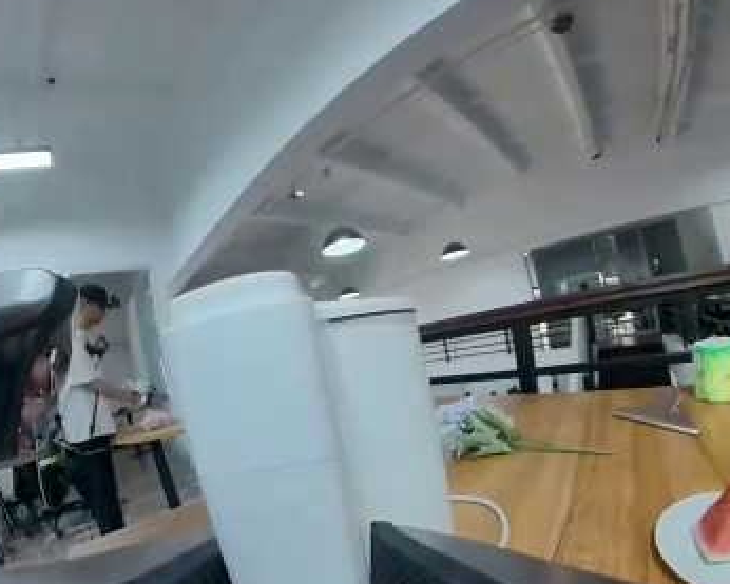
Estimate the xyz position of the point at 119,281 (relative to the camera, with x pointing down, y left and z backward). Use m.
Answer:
(-0.245, 2.719, -2.987)

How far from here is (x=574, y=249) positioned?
502.8 cm

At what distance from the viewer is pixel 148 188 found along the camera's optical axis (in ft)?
10.261

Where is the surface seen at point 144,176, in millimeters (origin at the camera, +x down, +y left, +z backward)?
(-1436, 2395, -3102)

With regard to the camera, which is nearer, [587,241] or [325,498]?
[325,498]

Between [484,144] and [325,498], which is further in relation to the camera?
[484,144]

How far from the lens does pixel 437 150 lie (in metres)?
4.579

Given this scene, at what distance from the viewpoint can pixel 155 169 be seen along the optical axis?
3.213 meters

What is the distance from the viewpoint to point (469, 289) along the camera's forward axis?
5847 millimetres

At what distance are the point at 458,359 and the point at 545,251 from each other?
2.445 meters

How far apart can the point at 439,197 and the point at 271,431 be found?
5.925 meters

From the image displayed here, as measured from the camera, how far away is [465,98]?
144.18 inches

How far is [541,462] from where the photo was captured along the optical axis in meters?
0.403

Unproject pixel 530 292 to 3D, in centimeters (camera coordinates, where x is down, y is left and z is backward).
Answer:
(-8.0, -284.1, -538.5)

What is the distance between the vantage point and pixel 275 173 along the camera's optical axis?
1999 millimetres

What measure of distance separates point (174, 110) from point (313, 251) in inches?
135.44

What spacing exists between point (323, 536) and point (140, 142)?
389.0 centimetres

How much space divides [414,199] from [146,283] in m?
4.255

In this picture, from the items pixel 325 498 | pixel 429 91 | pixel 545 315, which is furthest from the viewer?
pixel 429 91

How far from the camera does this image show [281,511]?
0.065 m

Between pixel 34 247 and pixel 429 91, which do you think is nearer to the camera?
pixel 34 247

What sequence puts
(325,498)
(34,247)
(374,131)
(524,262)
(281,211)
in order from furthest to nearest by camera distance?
(524,262) → (281,211) → (374,131) → (34,247) → (325,498)

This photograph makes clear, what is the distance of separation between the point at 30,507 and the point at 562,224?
8096mm
